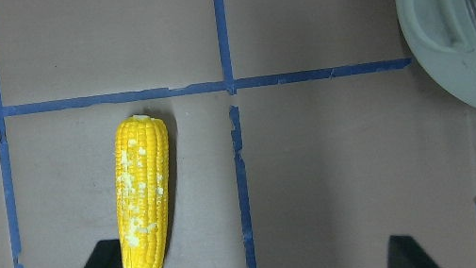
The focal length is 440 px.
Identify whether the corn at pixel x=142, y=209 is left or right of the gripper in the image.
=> left
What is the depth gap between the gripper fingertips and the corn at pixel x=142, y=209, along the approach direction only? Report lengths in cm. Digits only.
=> 23.4
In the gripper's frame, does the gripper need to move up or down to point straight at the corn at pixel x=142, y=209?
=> down
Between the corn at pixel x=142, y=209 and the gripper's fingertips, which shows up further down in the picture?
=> the gripper's fingertips
